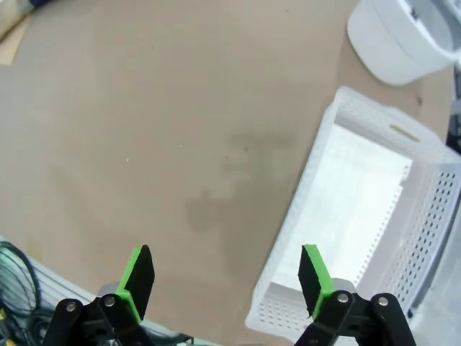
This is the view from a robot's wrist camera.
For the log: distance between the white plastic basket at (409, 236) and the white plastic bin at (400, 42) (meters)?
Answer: 0.27
